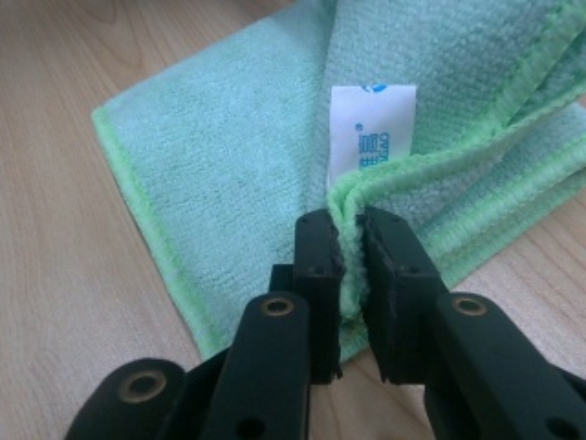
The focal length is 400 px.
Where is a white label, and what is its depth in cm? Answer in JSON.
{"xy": [372, 129], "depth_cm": 10.3}
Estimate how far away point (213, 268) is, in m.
0.126
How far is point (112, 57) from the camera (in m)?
0.181
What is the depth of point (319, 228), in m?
0.090
